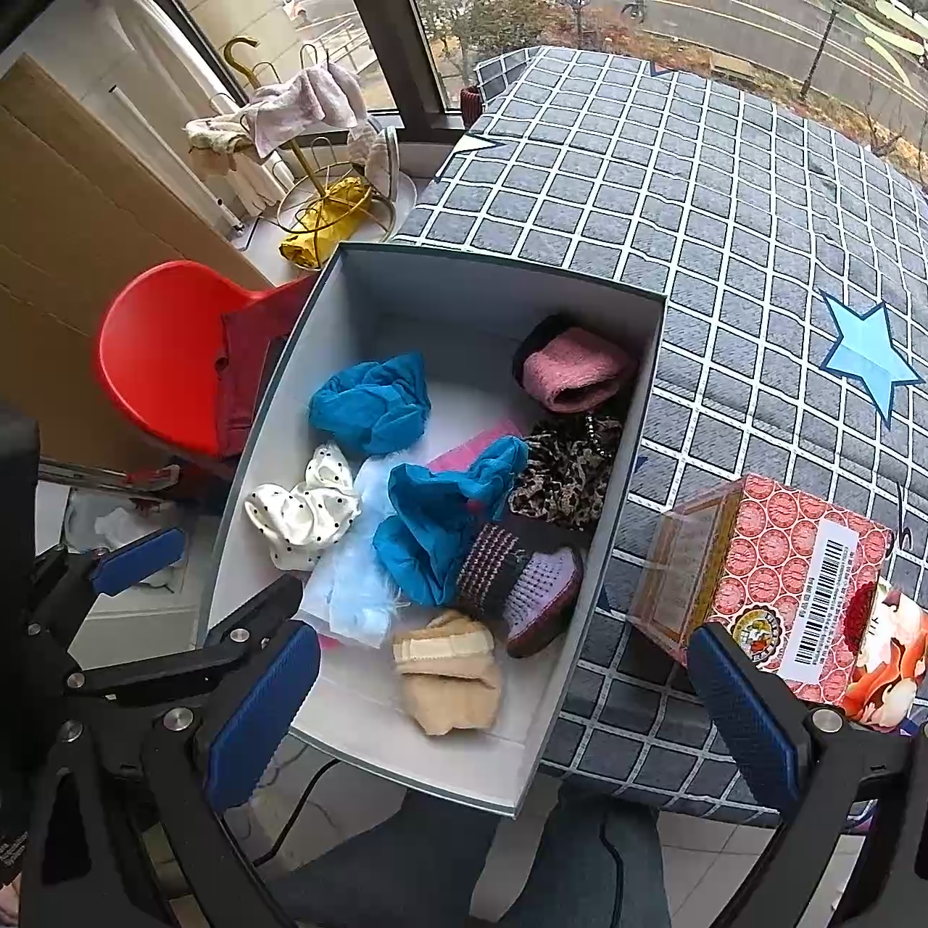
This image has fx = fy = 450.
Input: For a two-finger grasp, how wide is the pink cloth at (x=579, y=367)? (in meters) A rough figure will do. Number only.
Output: 0.05
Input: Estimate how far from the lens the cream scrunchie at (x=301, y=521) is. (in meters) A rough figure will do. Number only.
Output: 0.23
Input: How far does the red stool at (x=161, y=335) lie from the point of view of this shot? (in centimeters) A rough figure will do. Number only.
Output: 49
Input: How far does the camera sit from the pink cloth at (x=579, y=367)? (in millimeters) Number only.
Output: 246
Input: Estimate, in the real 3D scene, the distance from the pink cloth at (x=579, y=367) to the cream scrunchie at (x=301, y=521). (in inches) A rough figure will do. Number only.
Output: 7
